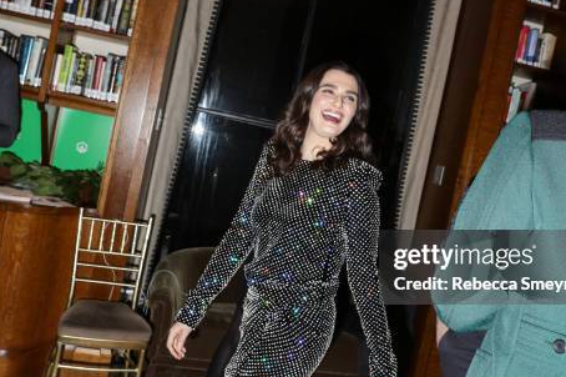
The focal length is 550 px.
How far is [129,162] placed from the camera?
2962 mm

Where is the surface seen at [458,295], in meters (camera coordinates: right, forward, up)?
(0.33, 1.03, -0.20)

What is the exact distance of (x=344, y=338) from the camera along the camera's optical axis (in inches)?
149

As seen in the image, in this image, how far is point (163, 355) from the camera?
3.37m

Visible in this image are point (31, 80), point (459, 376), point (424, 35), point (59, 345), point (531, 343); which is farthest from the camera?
point (424, 35)

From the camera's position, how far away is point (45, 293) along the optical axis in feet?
9.49

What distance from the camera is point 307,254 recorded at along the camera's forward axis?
5.51ft

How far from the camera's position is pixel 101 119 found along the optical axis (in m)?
3.59

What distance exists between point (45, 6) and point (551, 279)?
3060 millimetres

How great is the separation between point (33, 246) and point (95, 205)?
547 mm

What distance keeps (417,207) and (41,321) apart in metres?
2.36

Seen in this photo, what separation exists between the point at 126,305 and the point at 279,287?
1513mm

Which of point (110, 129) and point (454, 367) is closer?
point (454, 367)

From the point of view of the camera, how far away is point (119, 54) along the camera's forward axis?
3496mm

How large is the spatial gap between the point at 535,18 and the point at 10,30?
3.31m

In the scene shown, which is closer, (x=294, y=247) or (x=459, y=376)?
(x=459, y=376)

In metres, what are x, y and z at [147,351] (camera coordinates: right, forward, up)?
(-0.76, 3.16, -0.92)

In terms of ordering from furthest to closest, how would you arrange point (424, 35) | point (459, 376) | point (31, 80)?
point (424, 35) > point (31, 80) > point (459, 376)

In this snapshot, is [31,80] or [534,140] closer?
[534,140]

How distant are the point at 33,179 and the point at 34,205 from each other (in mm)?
387

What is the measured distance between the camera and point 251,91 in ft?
13.5

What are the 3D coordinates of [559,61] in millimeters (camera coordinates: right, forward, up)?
(1722, 3329, 789)

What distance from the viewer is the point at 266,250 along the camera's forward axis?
175 centimetres
